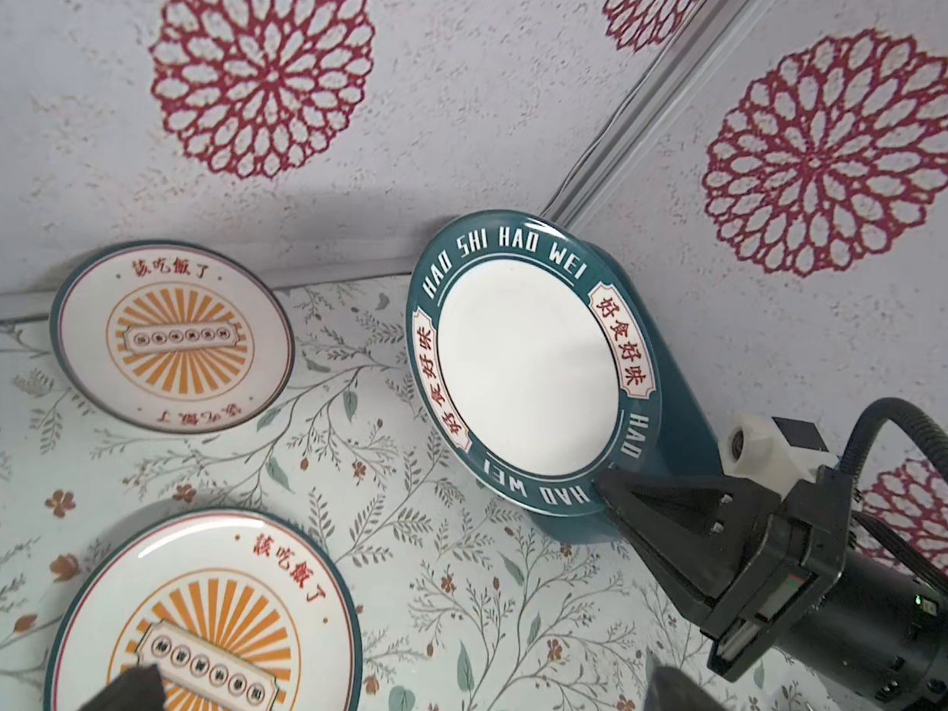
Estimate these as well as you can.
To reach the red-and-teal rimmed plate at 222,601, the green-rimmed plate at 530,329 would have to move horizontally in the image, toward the left.
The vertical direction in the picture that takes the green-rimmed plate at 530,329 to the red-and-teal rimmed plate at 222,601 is down.
